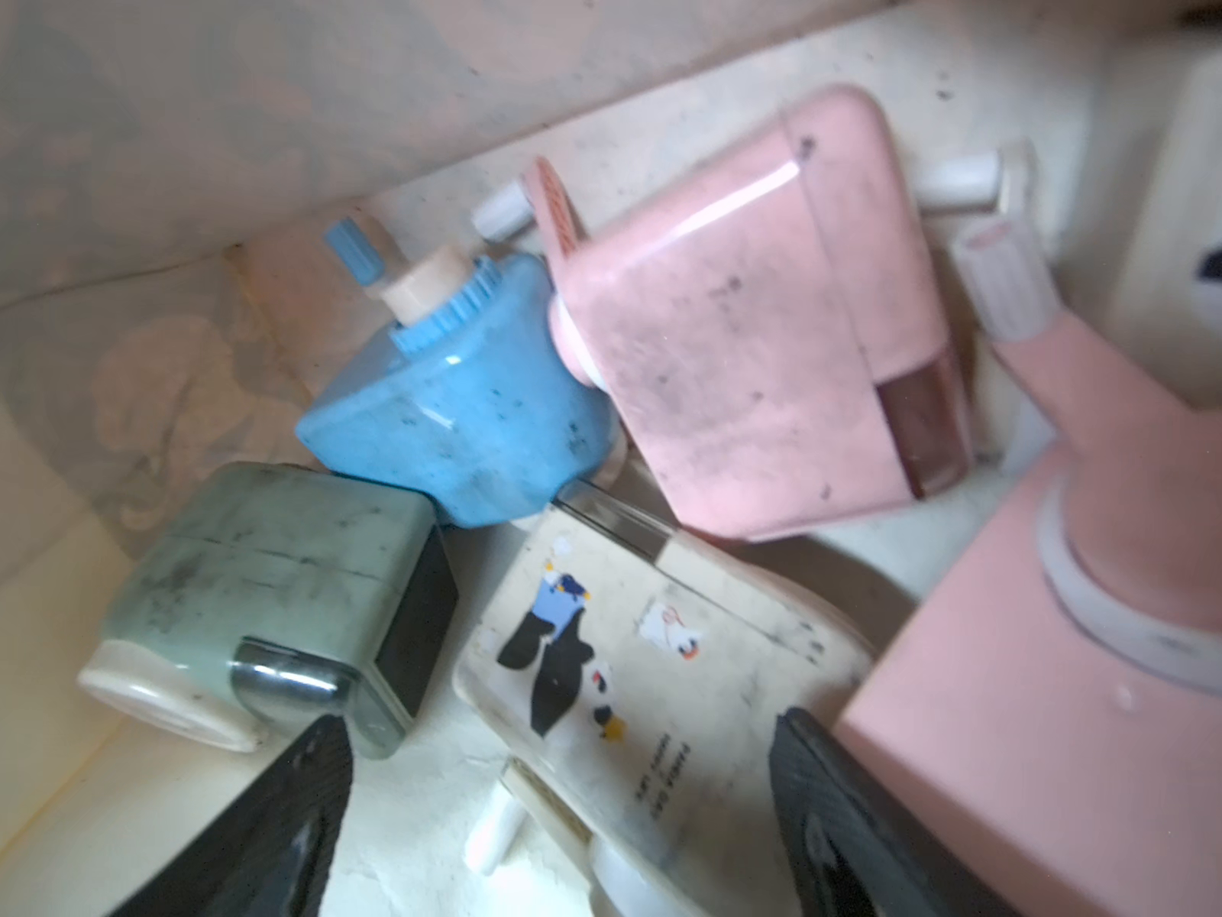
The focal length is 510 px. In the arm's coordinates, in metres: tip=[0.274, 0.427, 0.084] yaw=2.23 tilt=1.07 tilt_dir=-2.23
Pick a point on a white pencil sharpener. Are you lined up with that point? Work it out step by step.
White pencil sharpener: at (641, 675)
Going straight down, the gripper lands at: (612, 750)
Offset right in the image ≈ 0.007 m
Offset up in the image ≈ 0.014 m
Image right, in the arm's axes = (cos(yaw), sin(yaw)) = (cos(2.23), sin(2.23)) = (-0.612, 0.790)
Image up, in the arm's axes = (-sin(yaw), cos(yaw)) = (-0.790, -0.612)
Move = offset right × image right + offset up × image up = 0.007 × (-0.612, 0.790) + 0.014 × (-0.790, -0.612) = (-0.015, -0.003) m
Target = tip + move = (0.274, 0.427) + (-0.015, -0.003) = (0.259, 0.424) m
Length of the move = √((-0.015)² + (-0.003)²) = 0.015 m
Lined up (within 0.02 m)? 0.015 < 0.02, so yes
